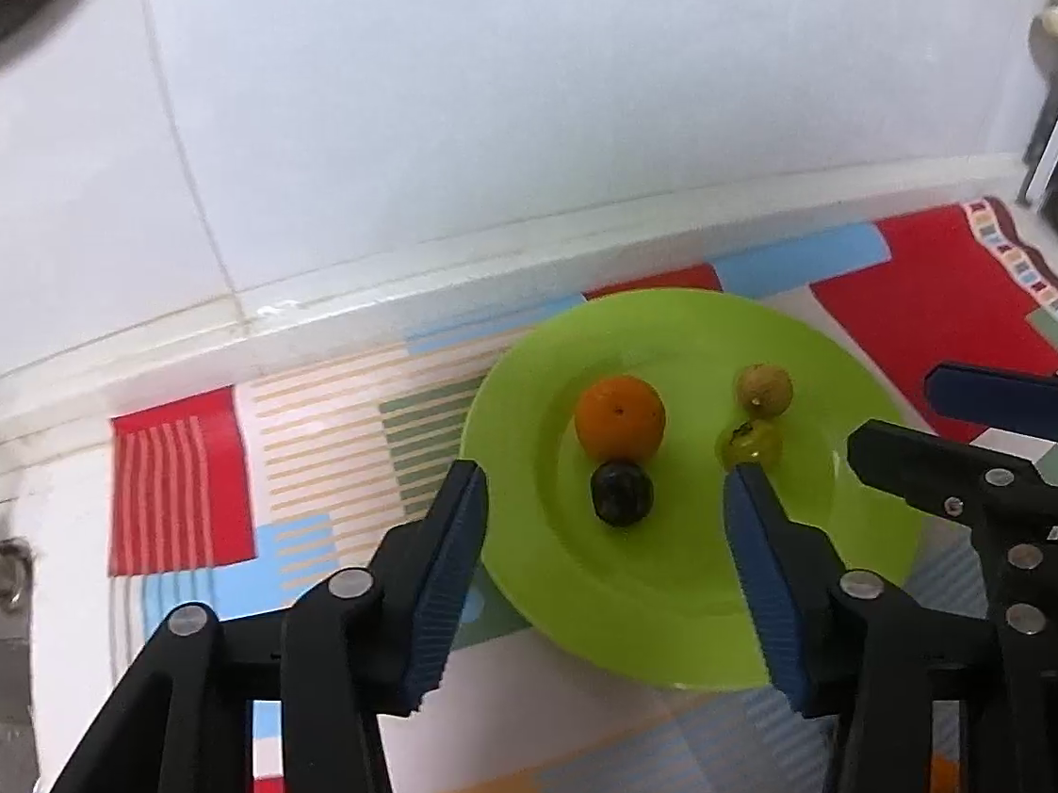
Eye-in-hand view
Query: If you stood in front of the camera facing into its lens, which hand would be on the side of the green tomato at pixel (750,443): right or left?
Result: left
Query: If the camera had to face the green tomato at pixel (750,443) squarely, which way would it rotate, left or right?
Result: right
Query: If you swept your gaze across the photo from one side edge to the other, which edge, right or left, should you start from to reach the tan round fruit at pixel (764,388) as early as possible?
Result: right
